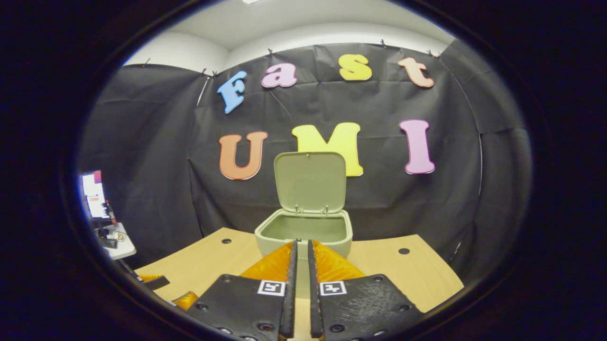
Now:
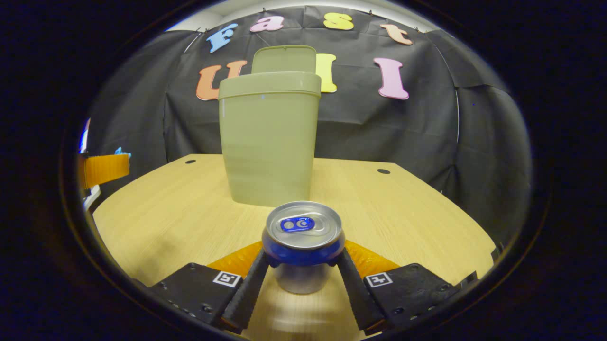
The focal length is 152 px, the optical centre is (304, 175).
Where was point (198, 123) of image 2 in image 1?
[229, 203]
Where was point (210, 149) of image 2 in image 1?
[243, 227]
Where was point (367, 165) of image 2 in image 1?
[391, 246]
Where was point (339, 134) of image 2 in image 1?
[367, 218]
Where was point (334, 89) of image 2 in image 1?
[360, 172]
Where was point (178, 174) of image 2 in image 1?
[218, 258]
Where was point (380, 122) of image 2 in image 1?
[406, 201]
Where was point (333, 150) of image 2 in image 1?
[360, 233]
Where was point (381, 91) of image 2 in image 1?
[408, 168]
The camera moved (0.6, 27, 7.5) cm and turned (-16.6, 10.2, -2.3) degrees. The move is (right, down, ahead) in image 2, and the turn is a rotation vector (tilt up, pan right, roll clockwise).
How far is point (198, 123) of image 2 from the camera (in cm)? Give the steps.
Match in image 1: (229, 203)
Lens distortion: too large to triangulate
Depth by eye ≈ 66.7 cm
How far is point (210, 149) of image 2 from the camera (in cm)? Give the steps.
Match in image 1: (243, 227)
Lens distortion: too large to triangulate
Depth by eye ≈ 73.5 cm
